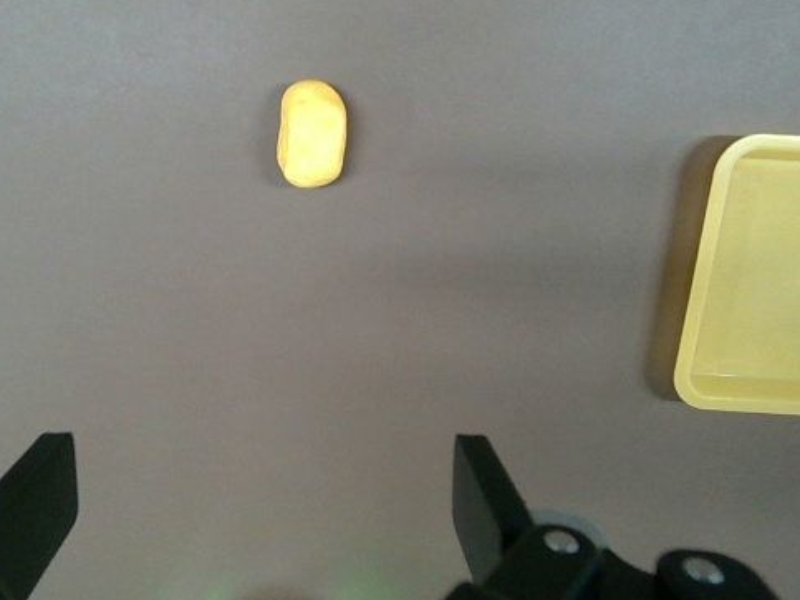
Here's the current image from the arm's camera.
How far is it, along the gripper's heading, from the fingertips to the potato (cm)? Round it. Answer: 38 cm
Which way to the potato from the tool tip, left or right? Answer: right
